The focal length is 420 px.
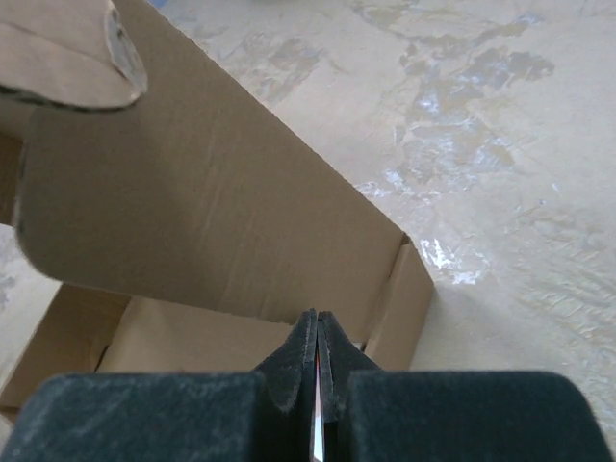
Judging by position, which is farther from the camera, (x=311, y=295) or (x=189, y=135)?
(x=311, y=295)

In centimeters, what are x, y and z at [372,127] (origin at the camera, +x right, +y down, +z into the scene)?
(5.4, -8.5, 34.5)

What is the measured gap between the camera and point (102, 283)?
0.097 metres

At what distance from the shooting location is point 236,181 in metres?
0.121

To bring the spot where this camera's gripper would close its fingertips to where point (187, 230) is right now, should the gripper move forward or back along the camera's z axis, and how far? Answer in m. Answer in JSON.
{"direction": "back", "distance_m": 0.037}

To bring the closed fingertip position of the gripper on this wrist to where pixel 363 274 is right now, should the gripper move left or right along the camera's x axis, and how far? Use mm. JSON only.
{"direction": "right", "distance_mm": 22}

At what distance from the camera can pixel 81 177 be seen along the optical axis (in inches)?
3.43

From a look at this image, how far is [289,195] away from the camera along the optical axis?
14.1 centimetres

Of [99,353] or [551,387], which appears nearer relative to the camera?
[551,387]

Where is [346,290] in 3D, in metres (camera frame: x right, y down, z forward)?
(0.017, 0.026, 0.181)

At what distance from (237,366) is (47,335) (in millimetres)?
154

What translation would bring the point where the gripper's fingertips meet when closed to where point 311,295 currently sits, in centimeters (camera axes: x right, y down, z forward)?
(-0.2, -0.3, 1.3)

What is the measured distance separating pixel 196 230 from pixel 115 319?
29.7 cm

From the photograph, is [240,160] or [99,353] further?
[99,353]

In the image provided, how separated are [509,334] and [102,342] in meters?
0.317

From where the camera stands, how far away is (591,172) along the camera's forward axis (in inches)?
9.75

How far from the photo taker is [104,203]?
0.092m

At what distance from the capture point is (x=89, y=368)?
35.1 cm

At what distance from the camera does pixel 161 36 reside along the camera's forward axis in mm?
95

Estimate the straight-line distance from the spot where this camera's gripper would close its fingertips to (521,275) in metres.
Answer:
0.151

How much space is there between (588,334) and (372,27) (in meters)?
0.332

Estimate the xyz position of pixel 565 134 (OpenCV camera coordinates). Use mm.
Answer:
(169, -63, 266)

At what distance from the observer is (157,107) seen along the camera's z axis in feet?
0.319

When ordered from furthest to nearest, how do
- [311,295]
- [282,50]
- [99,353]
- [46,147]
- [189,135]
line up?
1. [282,50]
2. [99,353]
3. [311,295]
4. [189,135]
5. [46,147]

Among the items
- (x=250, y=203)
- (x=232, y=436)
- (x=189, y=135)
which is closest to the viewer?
(x=232, y=436)

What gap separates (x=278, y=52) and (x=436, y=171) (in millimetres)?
255

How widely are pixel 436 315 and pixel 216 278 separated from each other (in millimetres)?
170
